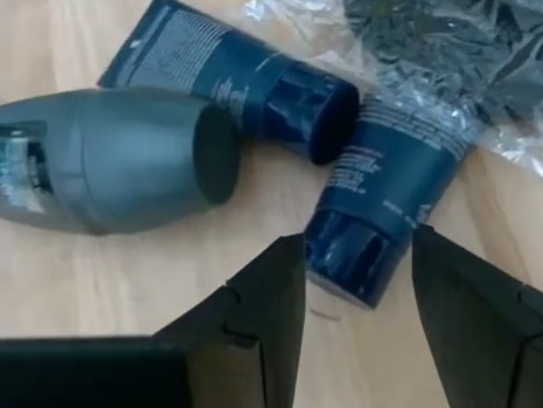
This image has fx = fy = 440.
- If a scanner bar swept this photo starting at its right side, which would it pass over sooner, the dark blue tube or the grey roll-on bottle at (85, 159)?
- The dark blue tube.
- After turning this image 90 degrees to the left, is the dark blue tube in the bottom or top half?
- Top.
